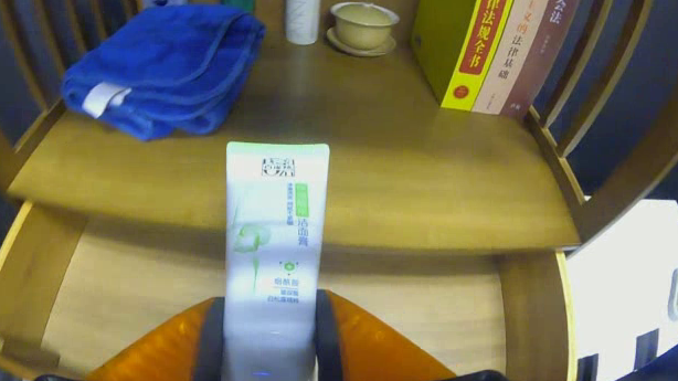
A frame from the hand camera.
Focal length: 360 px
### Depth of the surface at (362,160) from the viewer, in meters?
roughly 0.355 m

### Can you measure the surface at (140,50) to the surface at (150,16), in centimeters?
roughly 9.5 cm

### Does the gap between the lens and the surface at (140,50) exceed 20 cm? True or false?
true

